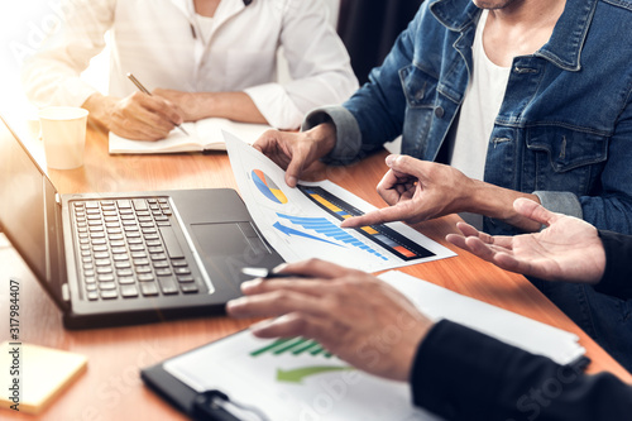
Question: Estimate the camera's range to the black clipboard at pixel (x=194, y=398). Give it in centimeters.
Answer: Roughly 63.7 cm.

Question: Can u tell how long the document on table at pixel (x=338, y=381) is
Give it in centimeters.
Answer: Maybe 30.3 cm.

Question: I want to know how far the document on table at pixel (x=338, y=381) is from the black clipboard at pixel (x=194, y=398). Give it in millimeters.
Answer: I get 107 mm.

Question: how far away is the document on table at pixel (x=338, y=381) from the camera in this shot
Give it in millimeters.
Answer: That's 659 mm.

